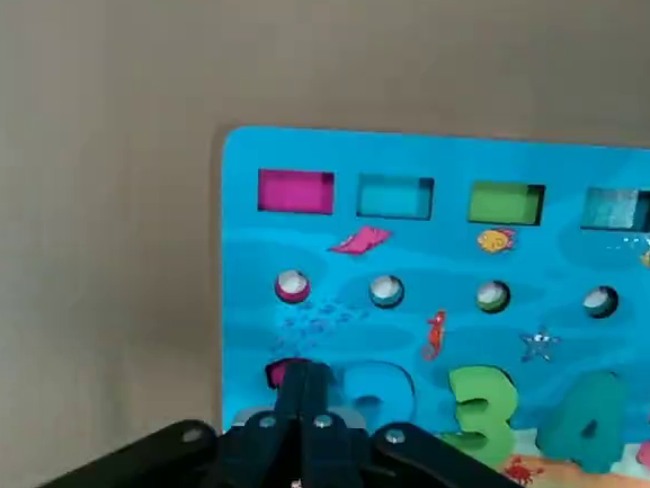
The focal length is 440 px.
[request] What's the camera's distance to the spot at (365,466)? Answer in a sentence.
[reply] By my estimate, the spot at (365,466) is 96 mm from the camera.
[request] Give me the depth of the spot at (517,0). Answer in a sentence.
[reply] Relative to the camera, the spot at (517,0) sits at a depth of 136 mm.
[request] What's the camera's distance to the spot at (53,26)? Answer in a sentence.
[reply] Looking through the camera, the spot at (53,26) is about 139 mm away.
[request] Tell me the distance between the camera and the spot at (593,151). Answer in a sentence.
[reply] The spot at (593,151) lies at roughly 140 mm from the camera.
[request] Compute the depth of the spot at (37,27) in camera coordinates. Answer in a sentence.
[reply] The camera is separated from the spot at (37,27) by 140 mm.
[request] Range to the spot at (641,337)? Answer in a sentence.
[reply] In camera coordinates, the spot at (641,337) has a depth of 152 mm.
[request] Would you say the spot at (638,68) lies more than 80 mm from where the camera is?
[reply] Yes
